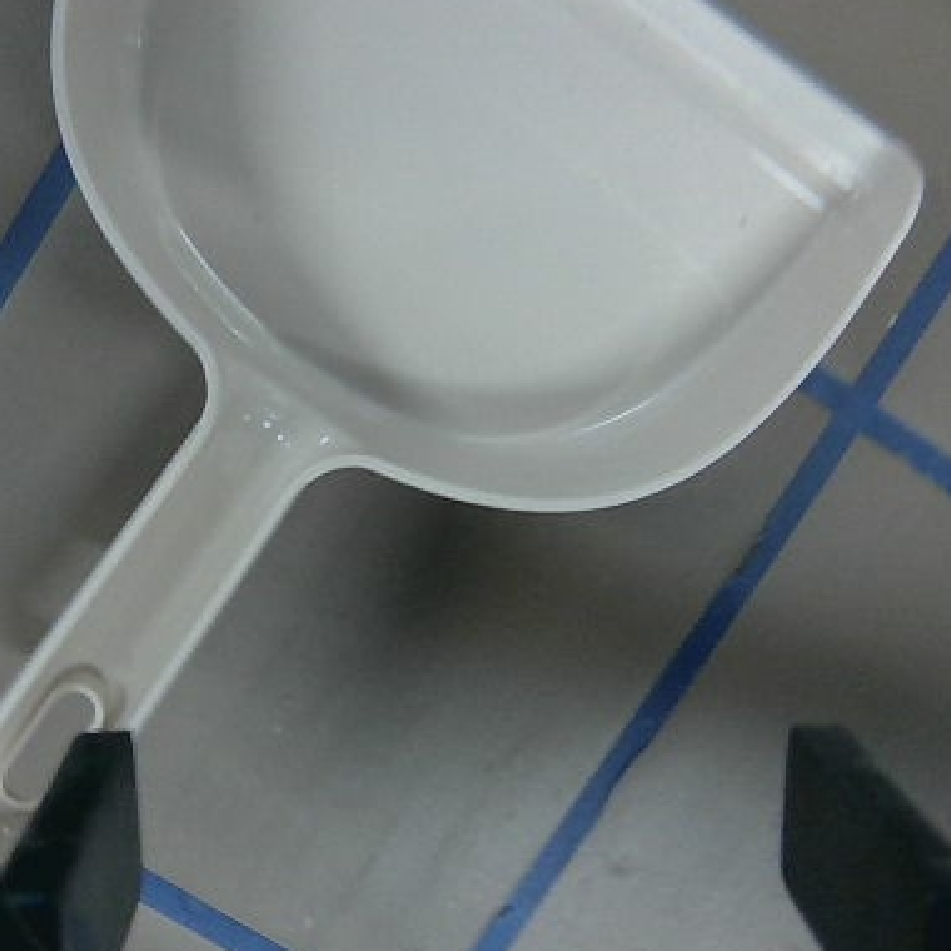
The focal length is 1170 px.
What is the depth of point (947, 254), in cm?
35.4
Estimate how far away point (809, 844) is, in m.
0.146
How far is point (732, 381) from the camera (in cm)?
34.6
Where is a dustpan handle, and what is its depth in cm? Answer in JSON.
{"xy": [116, 649], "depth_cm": 29.9}
